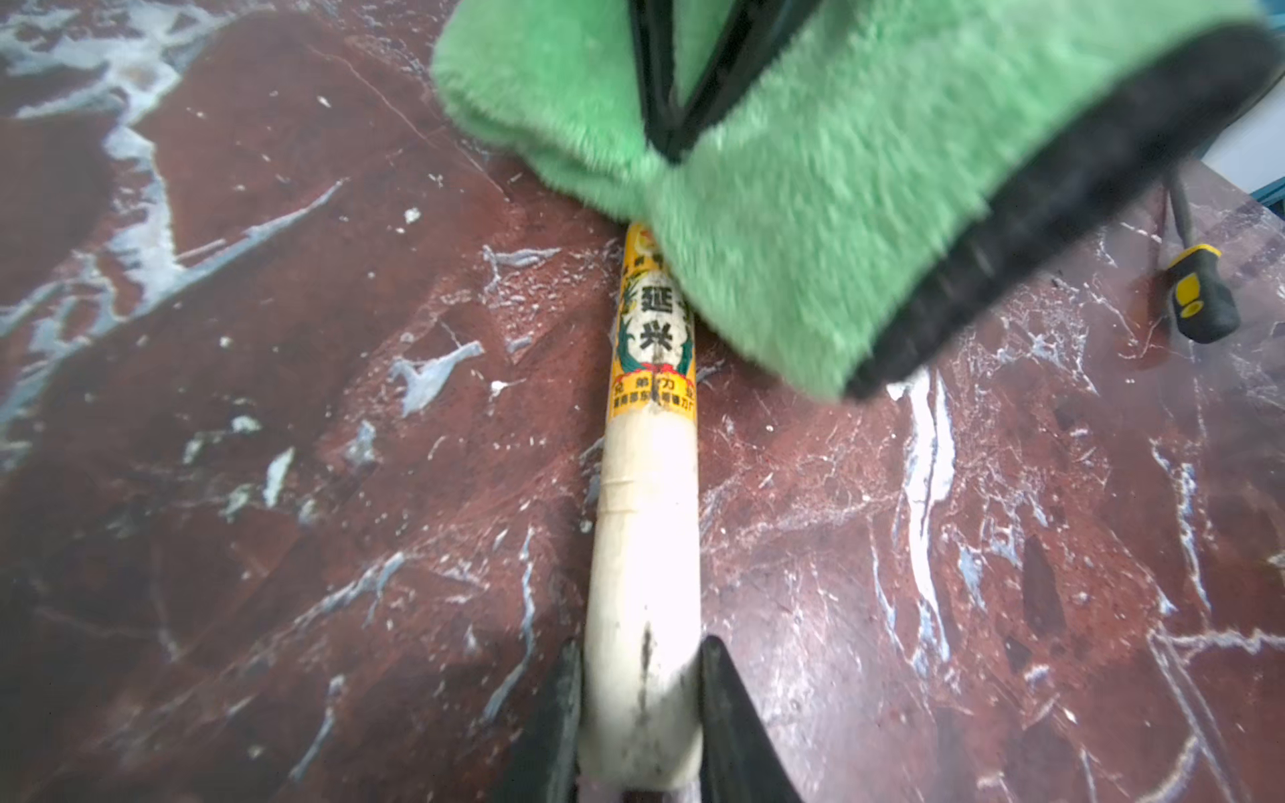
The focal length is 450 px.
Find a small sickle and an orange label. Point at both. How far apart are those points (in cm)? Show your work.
Small sickle: at (643, 557), depth ≈ 9.0 cm
Orange label: at (652, 334), depth ≈ 11.2 cm
Difference in the image plane ≈ 4.5 cm
Depth difference = 11.2 - 9.0 = 2.2 cm
Distance = √(difference in the image plane² + depth difference²) = √(4.5² + 2.2²) = 5.0 cm
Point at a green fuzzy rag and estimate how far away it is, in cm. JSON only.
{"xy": [799, 209], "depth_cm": 9.0}
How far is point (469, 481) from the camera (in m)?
0.11
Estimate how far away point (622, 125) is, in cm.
12.2
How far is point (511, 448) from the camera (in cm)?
11.6
